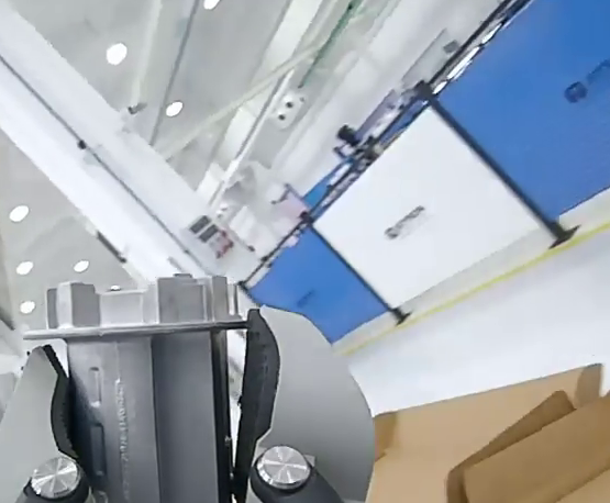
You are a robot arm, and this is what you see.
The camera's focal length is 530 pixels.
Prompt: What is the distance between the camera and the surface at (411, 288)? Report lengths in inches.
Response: It's roughly 170.9in from the lens.

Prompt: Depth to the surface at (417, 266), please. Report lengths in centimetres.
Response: I'd say 420.2cm.

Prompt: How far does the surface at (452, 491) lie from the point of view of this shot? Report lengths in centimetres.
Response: I'd say 41.6cm.

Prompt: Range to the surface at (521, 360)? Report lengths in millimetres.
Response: The camera is 2365mm from the surface at (521, 360).

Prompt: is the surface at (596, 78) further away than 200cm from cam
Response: yes

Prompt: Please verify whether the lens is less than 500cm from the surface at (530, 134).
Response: yes

